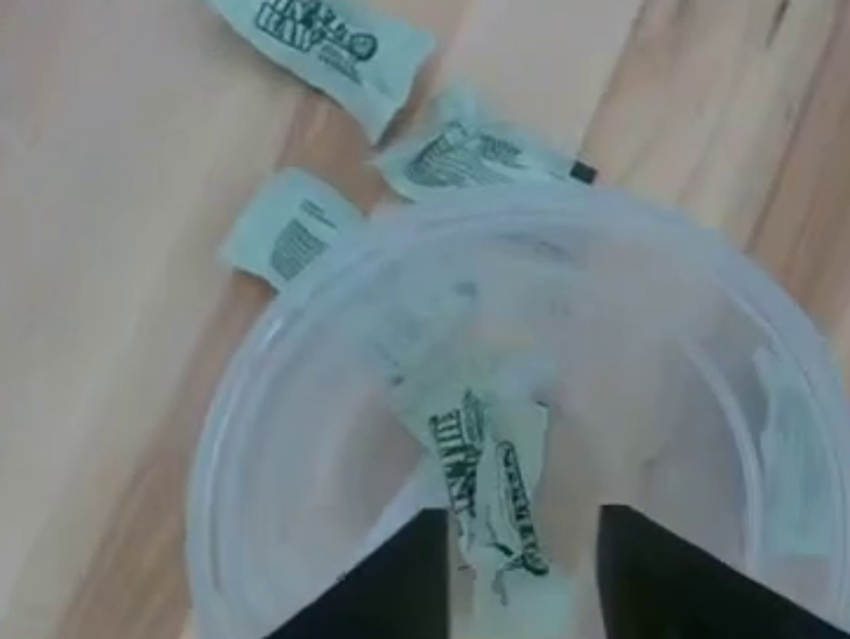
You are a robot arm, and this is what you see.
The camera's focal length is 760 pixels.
Wiping the photo from its right edge toward its left edge, which gets reached sooner, the green-white sachet at 299,217 or the green-and-white sachet at 466,151?
Answer:
The green-and-white sachet
In a Ken Burns effect going from the green-and-white sachet at 466,151 to the green-white sachet at 299,217, does the view drift right or left?
Answer:
Left
